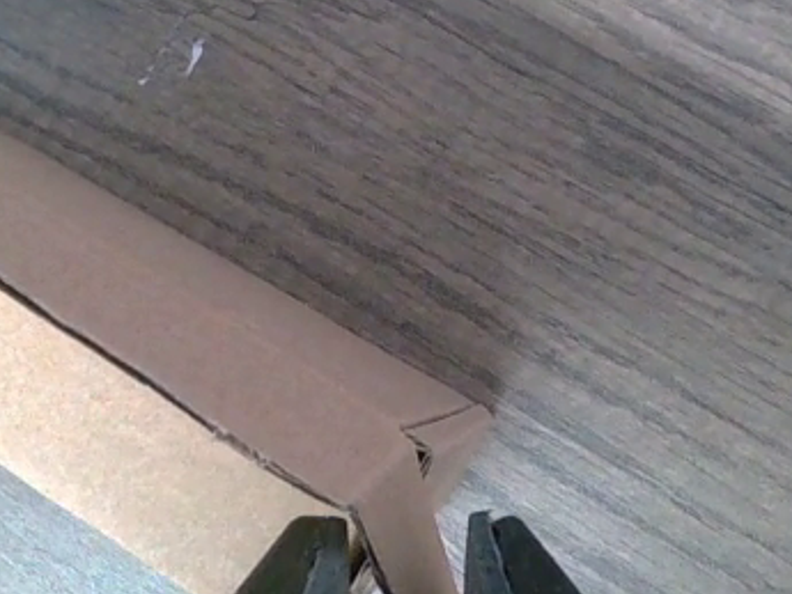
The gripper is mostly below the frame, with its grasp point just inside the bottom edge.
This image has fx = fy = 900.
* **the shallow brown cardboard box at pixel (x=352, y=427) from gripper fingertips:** 0.024 m
